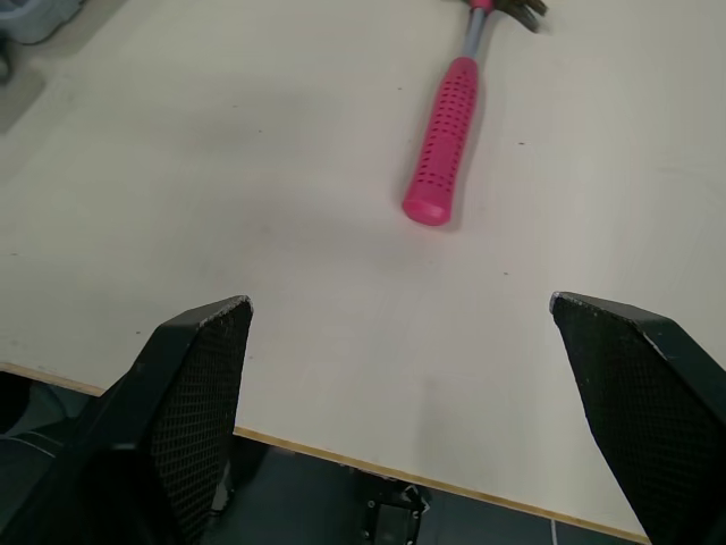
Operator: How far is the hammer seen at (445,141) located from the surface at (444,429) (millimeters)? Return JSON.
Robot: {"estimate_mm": 127}
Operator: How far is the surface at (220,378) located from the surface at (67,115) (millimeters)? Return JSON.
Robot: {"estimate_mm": 206}
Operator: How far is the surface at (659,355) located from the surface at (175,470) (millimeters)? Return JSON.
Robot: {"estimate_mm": 74}
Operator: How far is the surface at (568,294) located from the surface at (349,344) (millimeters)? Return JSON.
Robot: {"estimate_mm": 100}
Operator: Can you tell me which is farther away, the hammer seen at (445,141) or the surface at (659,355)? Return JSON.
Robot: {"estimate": "hammer seen at (445,141)"}
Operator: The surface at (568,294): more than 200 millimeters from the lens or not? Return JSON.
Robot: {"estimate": false}
